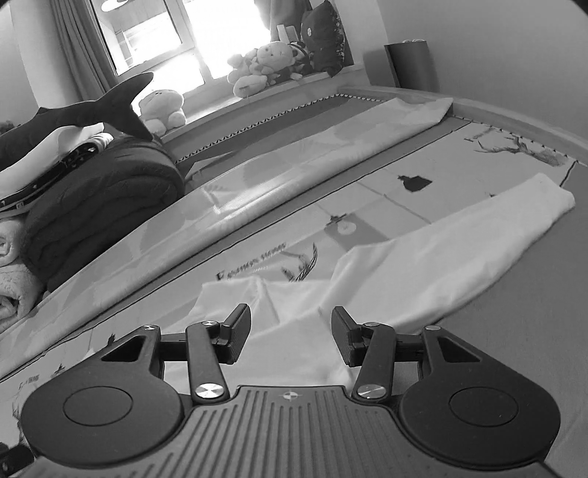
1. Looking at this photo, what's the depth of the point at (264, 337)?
30 centimeters
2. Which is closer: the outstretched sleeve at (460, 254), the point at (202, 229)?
the outstretched sleeve at (460, 254)
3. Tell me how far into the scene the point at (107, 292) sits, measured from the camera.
49 centimeters
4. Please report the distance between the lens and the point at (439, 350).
7 centimeters
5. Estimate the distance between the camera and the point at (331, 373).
25 centimeters
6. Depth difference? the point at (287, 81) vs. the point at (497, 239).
82 centimeters
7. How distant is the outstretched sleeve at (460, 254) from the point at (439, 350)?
30 centimeters
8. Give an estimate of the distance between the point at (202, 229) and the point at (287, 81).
95 centimeters
